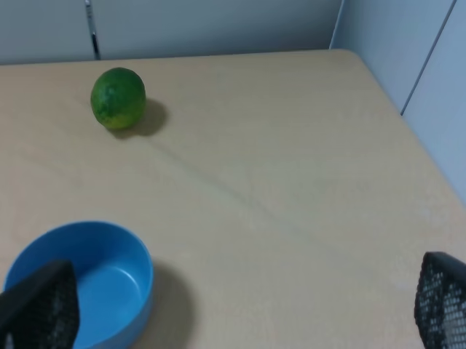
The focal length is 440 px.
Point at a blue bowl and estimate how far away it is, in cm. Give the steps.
Location: (110, 229)
Endpoints: (40, 237), (144, 326)
Apparent size = sqrt((144 - 40)^2 + (326 - 237)^2) = 137 px
Actual size ≈ 11.4 cm
Distance from the camera = focal length * actual size / apparent size = 440 * 11.4 / 137 = 36.6 cm
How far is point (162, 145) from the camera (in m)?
0.540
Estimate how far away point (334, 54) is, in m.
0.714
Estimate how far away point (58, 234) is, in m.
0.380
